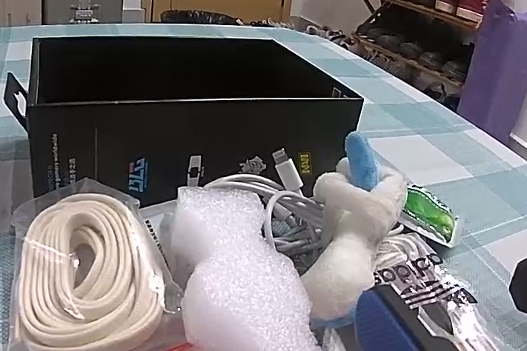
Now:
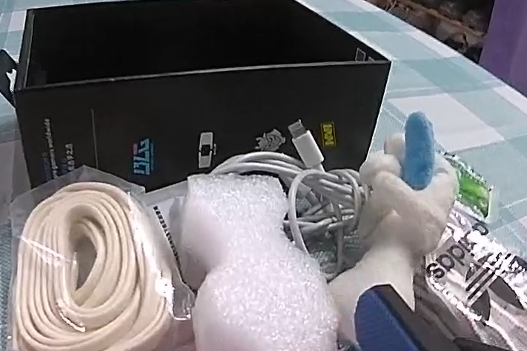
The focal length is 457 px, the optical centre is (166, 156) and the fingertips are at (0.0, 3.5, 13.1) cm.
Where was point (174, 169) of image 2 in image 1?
[165, 188]
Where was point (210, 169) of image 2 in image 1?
[198, 187]
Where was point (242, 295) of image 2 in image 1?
[227, 283]
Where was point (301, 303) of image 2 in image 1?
[278, 292]
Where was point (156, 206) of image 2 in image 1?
[148, 220]
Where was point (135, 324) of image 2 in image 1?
[129, 317]
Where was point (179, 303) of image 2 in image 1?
[170, 299]
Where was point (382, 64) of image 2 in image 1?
[355, 101]
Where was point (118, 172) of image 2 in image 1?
[116, 186]
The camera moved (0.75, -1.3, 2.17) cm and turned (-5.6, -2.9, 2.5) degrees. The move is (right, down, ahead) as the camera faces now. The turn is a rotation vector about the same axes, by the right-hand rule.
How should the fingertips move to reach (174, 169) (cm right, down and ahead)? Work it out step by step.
In image 1: (165, 188)
Lens distortion: small
With the camera's turn undone = (165, 188) rotated by (5.6, 2.9, -2.5) degrees = (189, 143)
Parallax in y = 143 - 169 = -26 px
Pixels from centre = 143 - 156 = -13 px
Depth = (focal length × move down - pixels from centre × move ahead) / parallax = (457 × (-1.3) - (-13) × 2.17) / (-26) = (-594.1 - (-28.21)) / (-26) = -565.89 / (-26) = 21.8 cm
Right of the camera = (x - centre x) × depth / focal length = (174 - 166) × 21.8 / 457 = 0.4 cm
Down from the camera = (y - centre y) × depth / focal length = (169 - 156) × 21.8 / 457 = 0.6 cm
From the fingertips = (right, down, depth) - fingertips = (0.4, 0.6, 21.8) - (0.0, 3.5, 13.1) = (0.4, -2.9, 8.7) cm
Between the fingers? no
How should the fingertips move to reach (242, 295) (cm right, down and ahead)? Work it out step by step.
In image 1: (227, 283)
Lens distortion: small
With the camera's turn undone = (227, 283) rotated by (5.6, 2.9, -2.5) degrees = (254, 234)
Parallax in y = 234 - 295 = -61 px
Pixels from centre = 234 - 156 = 78 px
Depth = (focal length × move down - pixels from centre × move ahead) / parallax = (457 × (-1.3) - 78 × 2.17) / (-61) = (-594.1 - 169.26) / (-61) = -763.36 / (-61) = 12.5 cm
Right of the camera ≈ 2.2 cm
Down from the camera ≈ 4.0 cm
From the fingertips = (right, down, depth) - fingertips = (2.2, 4.0, 12.5) - (0.0, 3.5, 13.1) = (2.2, 0.5, -0.6) cm
Between the fingers? maybe
